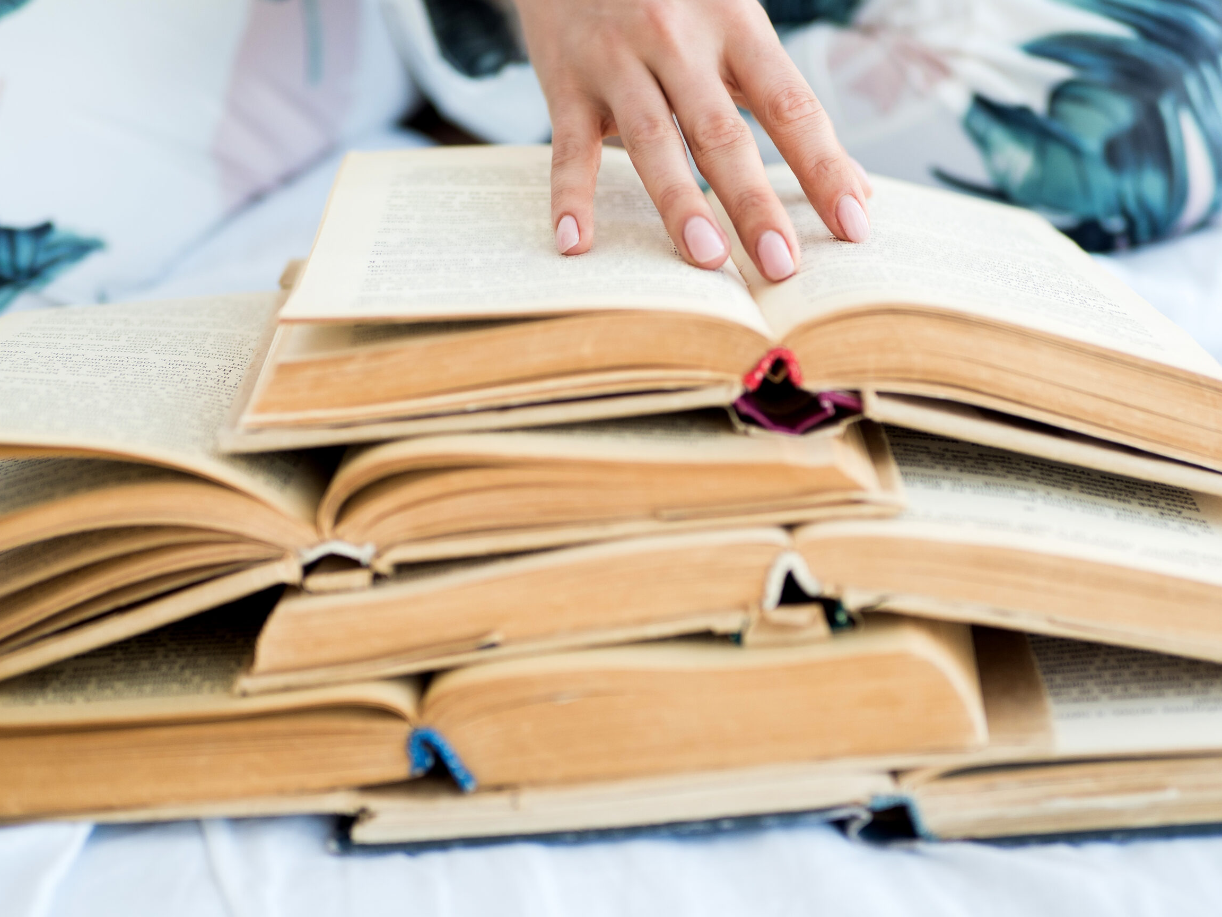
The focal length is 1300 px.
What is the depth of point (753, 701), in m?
0.35
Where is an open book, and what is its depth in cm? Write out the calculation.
Position in the image: (681, 334)
Endpoints: (290, 301), (1211, 358)
Apparent span = √((1211 - 290)² + (358 - 301)²) = 923 px
Real span ≈ 25.0 cm
Distance from the camera = focal length × real span / apparent span = 1300 × 25.0 / 923 = 35.2 cm
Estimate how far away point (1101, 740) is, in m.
0.35
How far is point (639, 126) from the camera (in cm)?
42.0
